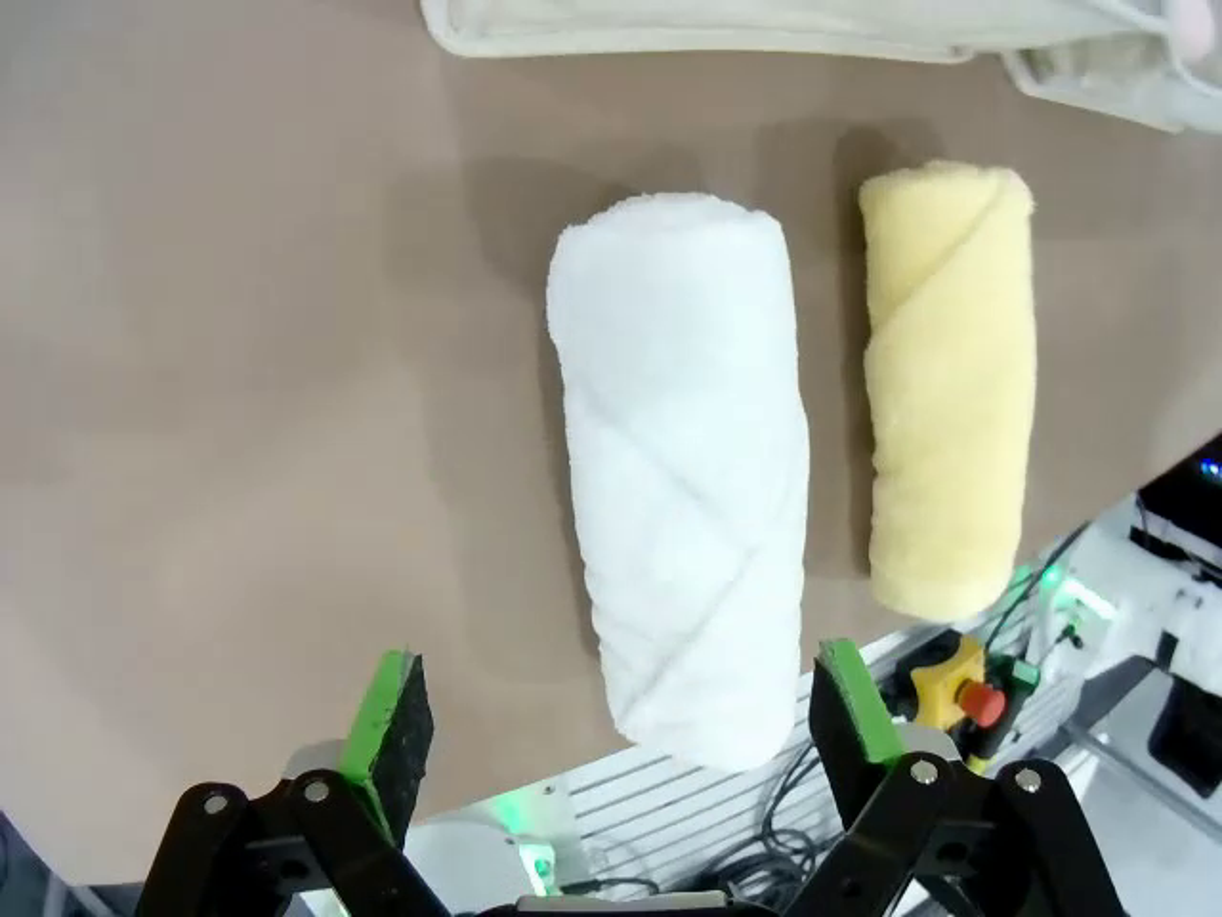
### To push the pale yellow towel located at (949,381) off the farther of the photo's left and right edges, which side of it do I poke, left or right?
Right.

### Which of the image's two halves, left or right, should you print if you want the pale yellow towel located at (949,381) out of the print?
Left.

